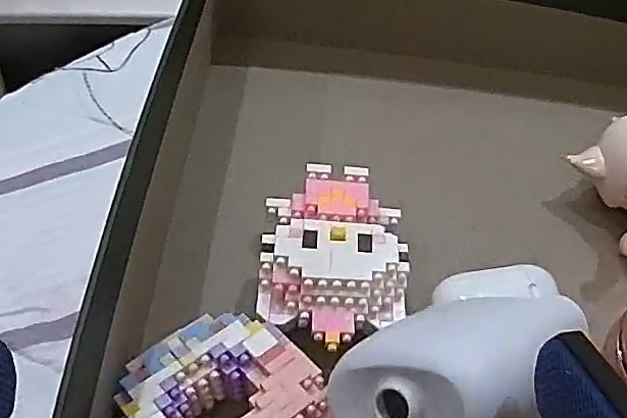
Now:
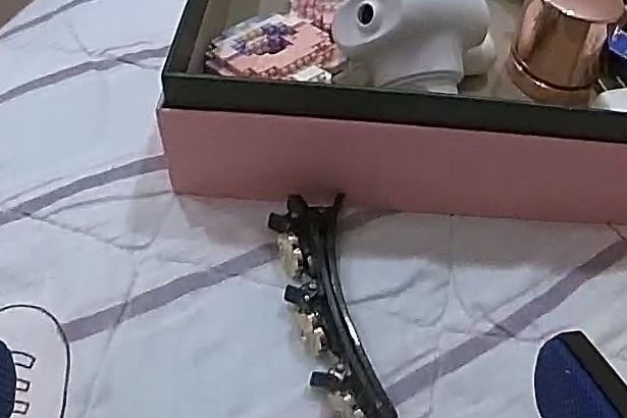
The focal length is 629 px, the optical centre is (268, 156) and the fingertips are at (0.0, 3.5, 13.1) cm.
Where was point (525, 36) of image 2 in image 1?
out of view
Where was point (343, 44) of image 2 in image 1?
out of view
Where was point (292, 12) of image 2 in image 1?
[261, 300]
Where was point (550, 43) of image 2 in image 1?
out of view
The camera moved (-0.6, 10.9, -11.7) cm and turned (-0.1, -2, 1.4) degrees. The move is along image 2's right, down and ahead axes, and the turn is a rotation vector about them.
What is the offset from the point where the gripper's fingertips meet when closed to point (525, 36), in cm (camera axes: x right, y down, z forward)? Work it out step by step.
Match in image 1: out of view, so can't triangulate
Depth ≈ 26.9 cm
Right of the camera ≈ 11.8 cm
Down from the camera ≈ -5.5 cm
From the fingertips = (right, down, depth) - fingertips = (11.8, -5.5, 26.9) - (0.0, 3.5, 13.1) = (11.8, -9.0, 13.8) cm
Between the fingers? no
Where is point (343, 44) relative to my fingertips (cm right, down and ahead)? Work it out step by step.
Match in image 1: out of view, so can't triangulate
Depth ≈ 25.2 cm
Right of the camera = (x - centre x) * depth / focal length = (343 - 268) * 25.2 / 629 = 3.0 cm
Down from the camera = (y - centre y) * depth / focal length = (44 - 156) * 25.2 / 629 = -4.5 cm
From the fingertips = (right, down, depth) - fingertips = (3.0, -4.5, 25.2) - (0.0, 3.5, 13.1) = (3.0, -8.0, 12.1) cm
Between the fingers? no
